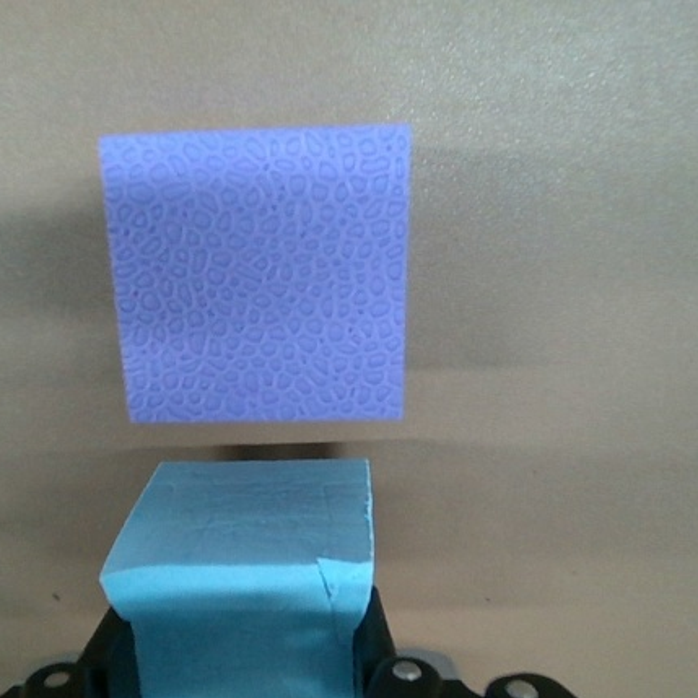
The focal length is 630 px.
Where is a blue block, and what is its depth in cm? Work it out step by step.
Pixel: (238, 570)
Edge pixels: (129, 620), (360, 620)
Apparent size = 360 - 129 = 231 px
Actual size ~ 5.1 cm
Distance = focal length * actual size / apparent size = 630 * 5.1 / 231 = 13.9 cm
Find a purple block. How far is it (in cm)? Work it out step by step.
Pixel: (259, 239)
Edge pixels: (115, 280), (404, 271)
Apparent size = sqrt((404 - 115)**2 + (280 - 271)**2) = 289 px
Actual size ~ 5.8 cm
Distance = focal length * actual size / apparent size = 630 * 5.8 / 289 = 12.6 cm
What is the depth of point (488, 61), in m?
0.17
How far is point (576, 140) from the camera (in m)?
0.17
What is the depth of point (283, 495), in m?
0.16
